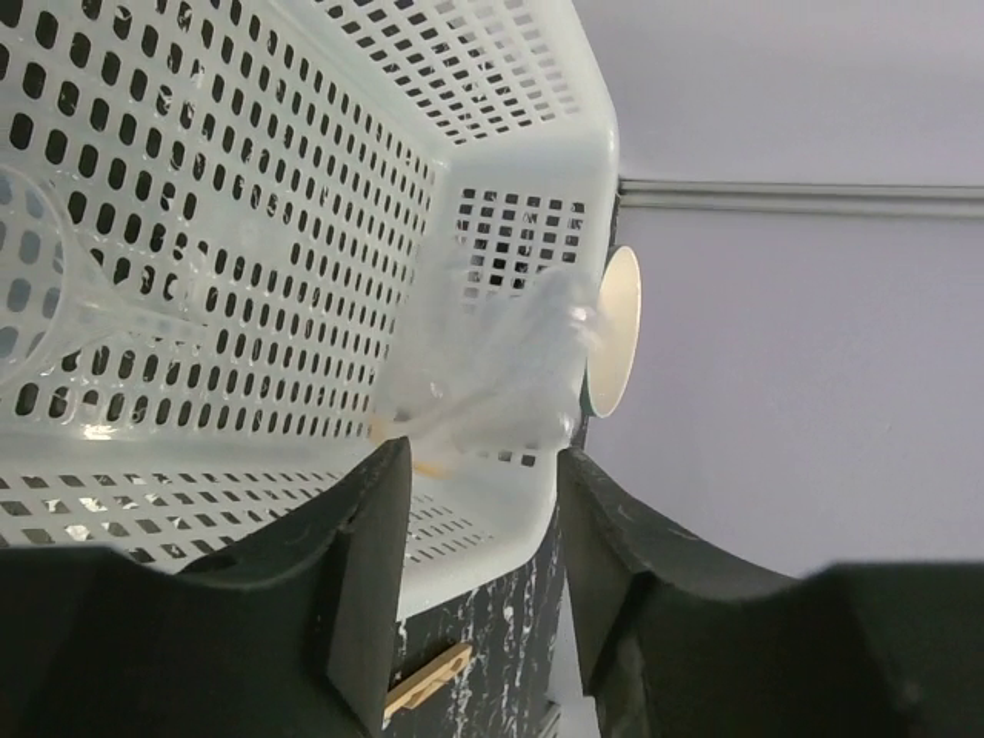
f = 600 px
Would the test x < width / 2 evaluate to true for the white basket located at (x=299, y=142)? yes
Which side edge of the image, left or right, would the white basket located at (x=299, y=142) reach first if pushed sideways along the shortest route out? left
